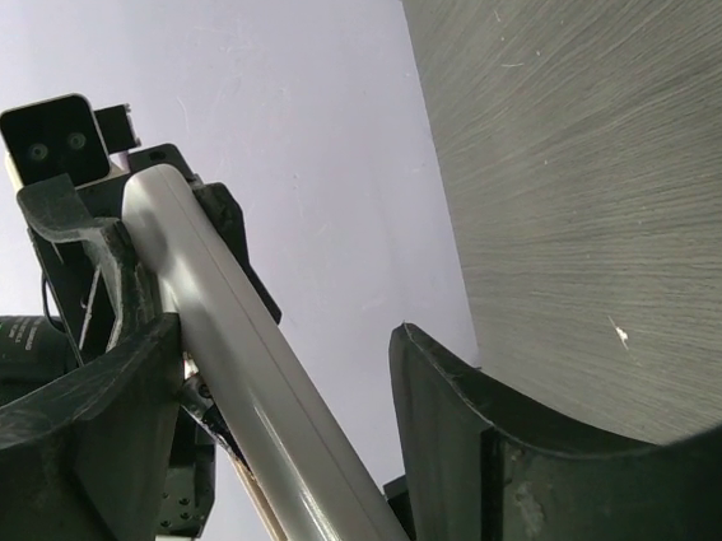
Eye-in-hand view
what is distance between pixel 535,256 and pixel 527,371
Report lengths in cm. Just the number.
13.0

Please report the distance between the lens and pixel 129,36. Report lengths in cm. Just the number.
69.7

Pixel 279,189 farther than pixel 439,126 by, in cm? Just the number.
10.5

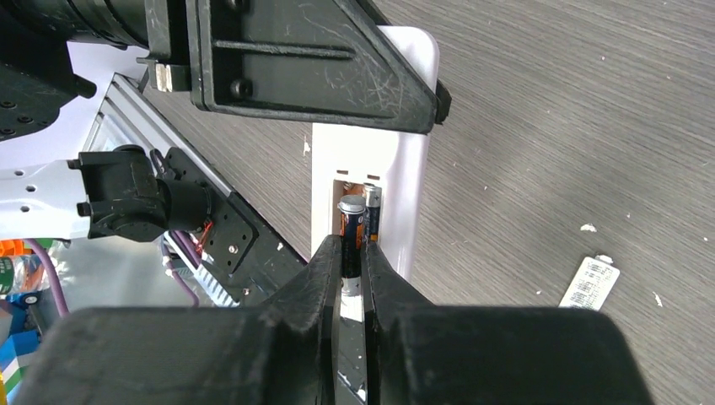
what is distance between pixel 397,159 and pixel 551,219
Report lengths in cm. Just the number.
20.7

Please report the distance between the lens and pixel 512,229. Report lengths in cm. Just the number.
30.4

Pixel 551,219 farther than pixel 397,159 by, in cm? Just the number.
15.0

